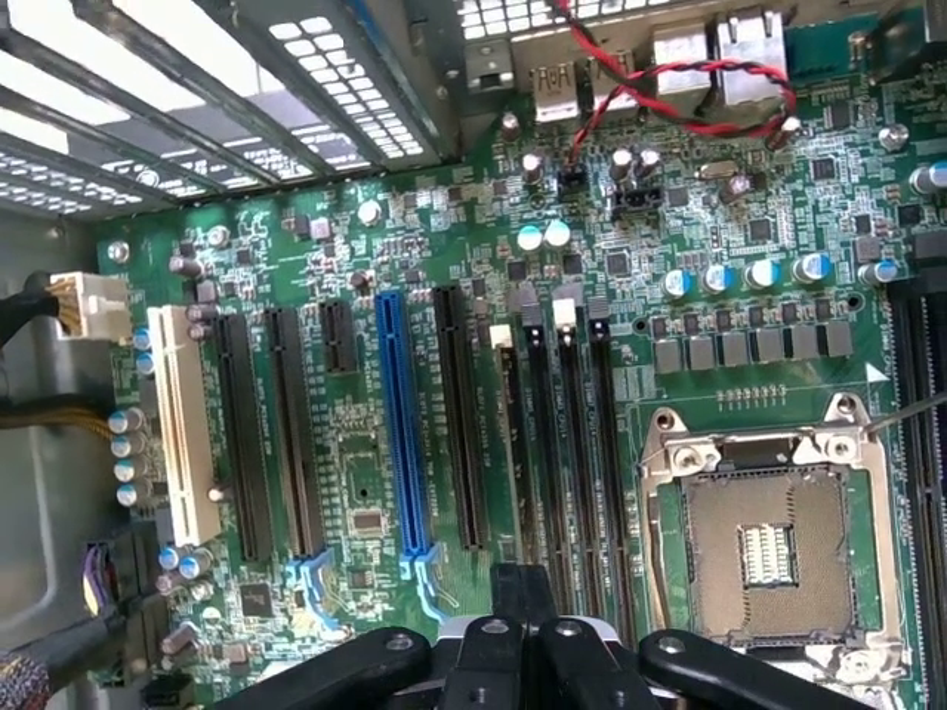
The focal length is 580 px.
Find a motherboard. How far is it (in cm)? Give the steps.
Pixel: (610, 369)
Edge pixels: (112, 359), (898, 363)
Apparent size = sqrt((898 - 112)^2 + (363 - 359)^2) = 786 px
Physical size: about 27.8 cm
Distance from the camera = focal length * physical size / apparent size = 580 * 27.8 / 786 = 20.5 cm
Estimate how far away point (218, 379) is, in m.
0.207
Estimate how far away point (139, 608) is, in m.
0.208
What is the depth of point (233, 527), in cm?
22.0
